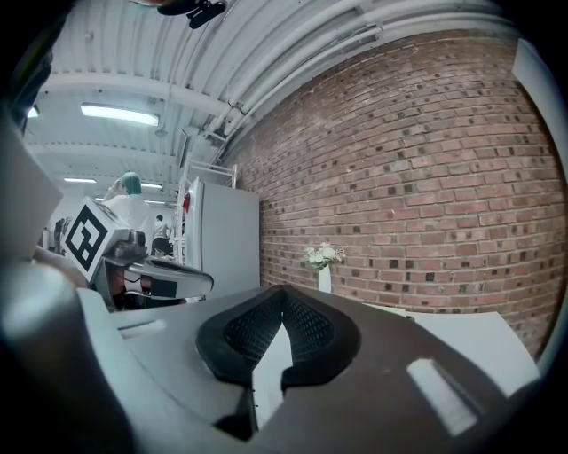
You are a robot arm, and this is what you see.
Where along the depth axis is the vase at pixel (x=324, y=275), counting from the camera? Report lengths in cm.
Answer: It's about 72 cm away.
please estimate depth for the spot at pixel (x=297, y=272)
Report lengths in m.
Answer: Roughly 0.92 m from the viewpoint.
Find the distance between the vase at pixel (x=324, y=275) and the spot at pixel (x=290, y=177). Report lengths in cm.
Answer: Close to 74 cm.
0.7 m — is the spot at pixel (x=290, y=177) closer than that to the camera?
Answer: no
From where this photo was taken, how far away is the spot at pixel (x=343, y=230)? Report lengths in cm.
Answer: The camera is 71 cm from the spot at pixel (x=343, y=230).
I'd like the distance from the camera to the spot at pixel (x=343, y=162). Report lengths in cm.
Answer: The depth is 71 cm.
